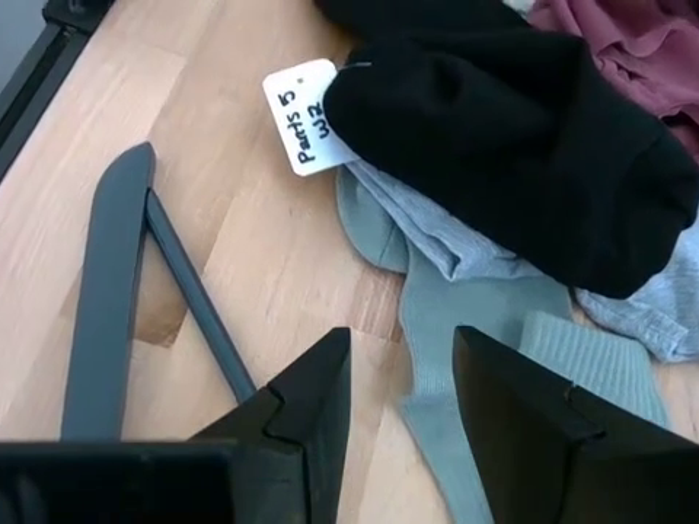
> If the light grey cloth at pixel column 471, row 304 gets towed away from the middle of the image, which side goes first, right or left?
right
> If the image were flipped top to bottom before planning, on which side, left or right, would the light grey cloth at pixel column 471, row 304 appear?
right
